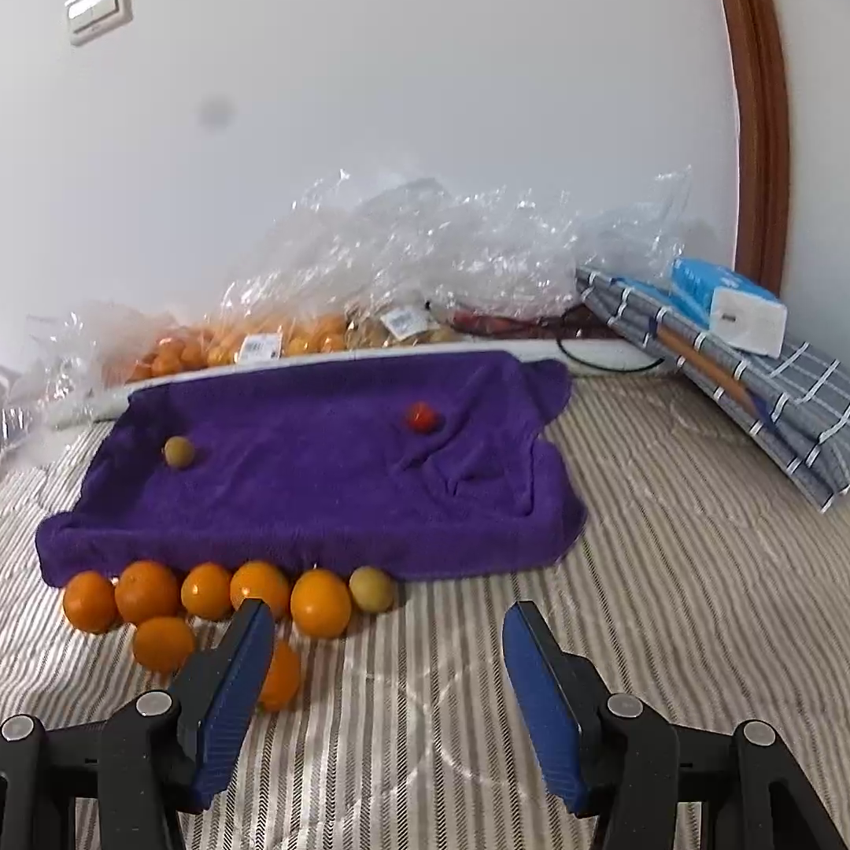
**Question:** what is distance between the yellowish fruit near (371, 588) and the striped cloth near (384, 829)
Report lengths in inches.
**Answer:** Roughly 4.9in

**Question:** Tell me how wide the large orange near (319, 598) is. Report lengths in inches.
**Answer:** Roughly 1.3in

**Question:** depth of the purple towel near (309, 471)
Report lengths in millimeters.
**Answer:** Roughly 355mm

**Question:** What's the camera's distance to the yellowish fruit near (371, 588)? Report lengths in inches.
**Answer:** Roughly 9.8in

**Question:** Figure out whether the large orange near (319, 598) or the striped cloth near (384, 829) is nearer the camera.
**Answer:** The striped cloth

